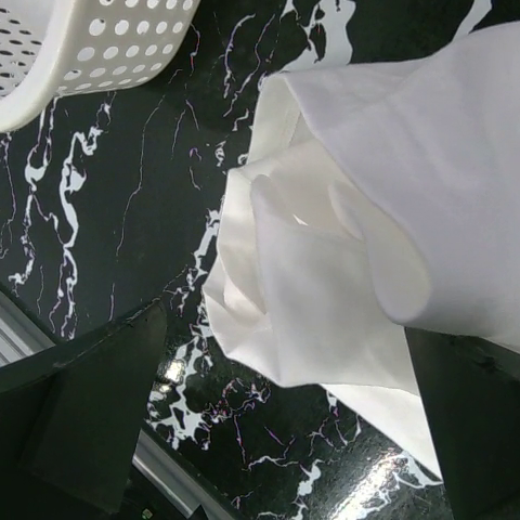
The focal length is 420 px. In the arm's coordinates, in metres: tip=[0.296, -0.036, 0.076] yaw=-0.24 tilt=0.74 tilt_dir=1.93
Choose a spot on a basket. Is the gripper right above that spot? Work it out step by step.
Basket: pixel (14, 54)
Going straight down, the gripper lands at: (284, 318)
Error right in the picture ~ -0.180 m
Error up in the picture ~ 0.105 m
Picture right, in the arm's axes = (cos(yaw), sin(yaw)) = (cos(-0.24), sin(-0.24)) = (0.971, -0.238)
Picture up, in the arm's axes = (-sin(yaw), cos(yaw)) = (0.238, 0.971)
Move = error right * picture right + error up * picture up = -0.180 * (0.971, -0.238) + 0.105 * (0.238, 0.971) = (-0.150, 0.145) m
Goal = tip + move = (0.296, -0.036) + (-0.150, 0.145) = (0.146, 0.109) m
Length of the move = sqrt((-0.150)**2 + 0.145**2) = 0.209 m
Lined up (within 0.02 m)? 0.209 >= 0.02, so no
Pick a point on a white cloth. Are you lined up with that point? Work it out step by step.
White cloth: pixel (419, 222)
Going straight down, the gripper lands at: (284, 318)
Error right in the picture ~ 0.046 m
Error up in the picture ~ 0.041 m
Picture right, in the arm's axes = (cos(yaw), sin(yaw)) = (cos(-0.24), sin(-0.24)) = (0.971, -0.238)
Picture up, in the arm's axes = (-sin(yaw), cos(yaw)) = (0.238, 0.971)
Move = error right * picture right + error up * picture up = 0.046 * (0.971, -0.238) + 0.041 * (0.238, 0.971) = (0.054, 0.029) m
Goal = tip + move = (0.296, -0.036) + (0.054, 0.029) = (0.350, -0.007) m
Length of the move = sqrt(0.054**2 + 0.029**2) = 0.061 m
Lined up (within 0.02 m)? 0.061 >= 0.02, so no
